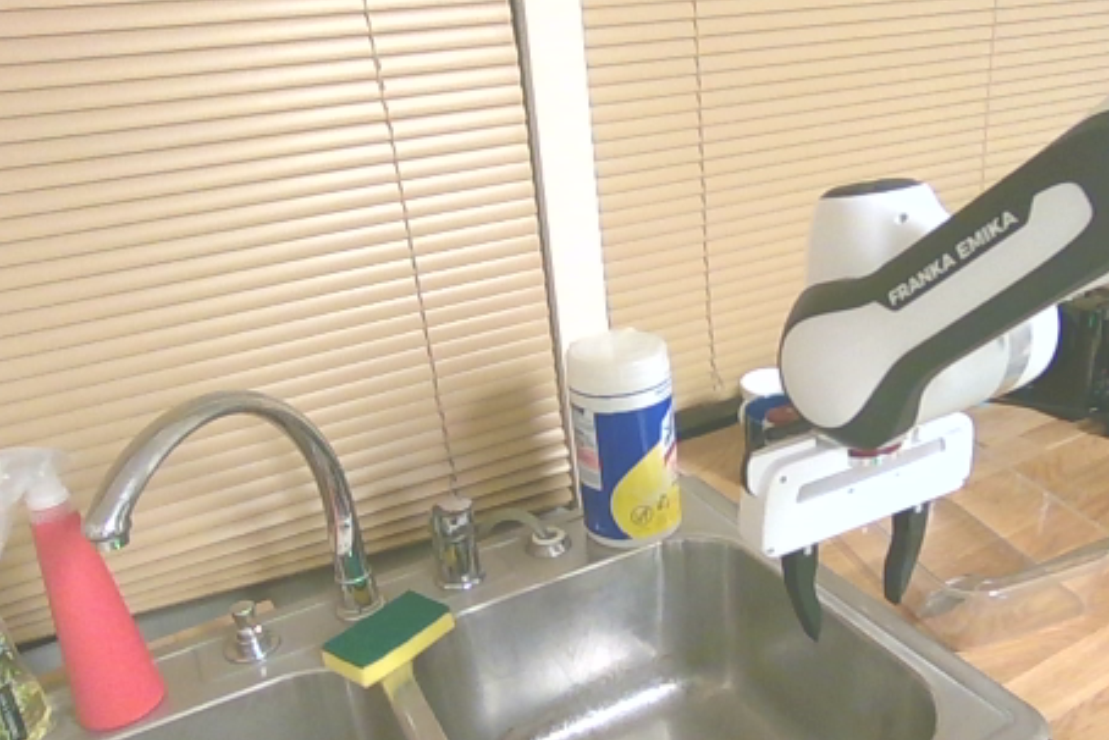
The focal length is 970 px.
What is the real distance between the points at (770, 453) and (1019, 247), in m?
0.27
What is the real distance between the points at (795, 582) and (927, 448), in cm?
14.4
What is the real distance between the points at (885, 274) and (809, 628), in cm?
34.9
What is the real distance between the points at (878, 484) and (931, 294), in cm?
26.6
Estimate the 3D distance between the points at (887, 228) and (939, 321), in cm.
15.0
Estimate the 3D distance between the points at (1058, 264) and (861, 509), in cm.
32.3
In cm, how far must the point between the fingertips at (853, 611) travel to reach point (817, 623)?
4.8
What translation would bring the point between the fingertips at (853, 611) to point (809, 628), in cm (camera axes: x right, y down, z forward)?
-4.0, 0.7, -2.8
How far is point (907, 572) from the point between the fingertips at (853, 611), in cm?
5.4
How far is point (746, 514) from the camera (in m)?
0.70
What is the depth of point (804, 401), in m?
0.56
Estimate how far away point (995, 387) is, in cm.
57.0
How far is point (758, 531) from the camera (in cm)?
68.6
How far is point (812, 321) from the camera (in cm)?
54.4
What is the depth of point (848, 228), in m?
0.62
